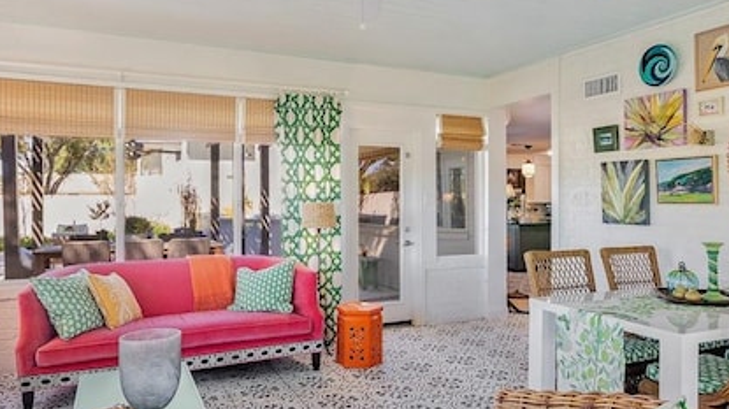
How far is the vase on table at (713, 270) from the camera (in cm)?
300.0
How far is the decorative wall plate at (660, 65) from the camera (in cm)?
423.4
